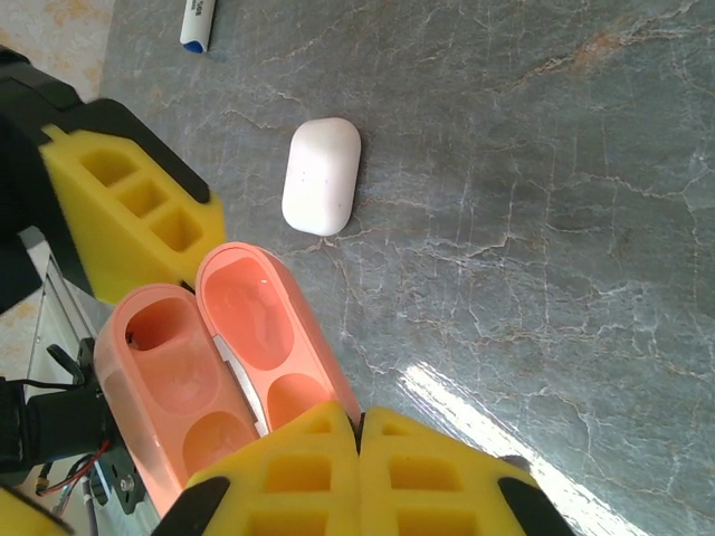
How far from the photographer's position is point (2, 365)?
0.644m

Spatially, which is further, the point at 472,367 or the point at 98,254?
the point at 472,367

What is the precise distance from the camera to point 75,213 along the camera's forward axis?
0.357ft

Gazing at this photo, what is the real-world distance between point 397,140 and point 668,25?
11.0 centimetres

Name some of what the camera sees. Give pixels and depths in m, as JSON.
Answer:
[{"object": "open pink case", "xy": [168, 370], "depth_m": 0.095}]

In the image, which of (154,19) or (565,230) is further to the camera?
(154,19)

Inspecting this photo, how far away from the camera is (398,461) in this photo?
0.069 m

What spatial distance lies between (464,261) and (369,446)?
123 millimetres

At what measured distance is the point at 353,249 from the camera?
227 millimetres

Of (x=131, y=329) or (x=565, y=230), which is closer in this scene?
(x=131, y=329)

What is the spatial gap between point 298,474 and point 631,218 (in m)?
0.133

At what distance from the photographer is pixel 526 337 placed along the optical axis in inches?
6.50

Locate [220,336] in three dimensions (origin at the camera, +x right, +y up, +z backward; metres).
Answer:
(-0.032, -0.016, -0.097)

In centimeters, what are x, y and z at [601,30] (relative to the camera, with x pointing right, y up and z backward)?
(8.4, 8.2, -15.2)

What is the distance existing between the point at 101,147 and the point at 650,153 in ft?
0.534

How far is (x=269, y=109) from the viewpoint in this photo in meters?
0.281

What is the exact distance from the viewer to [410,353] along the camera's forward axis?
0.200 meters

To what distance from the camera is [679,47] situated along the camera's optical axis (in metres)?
0.137
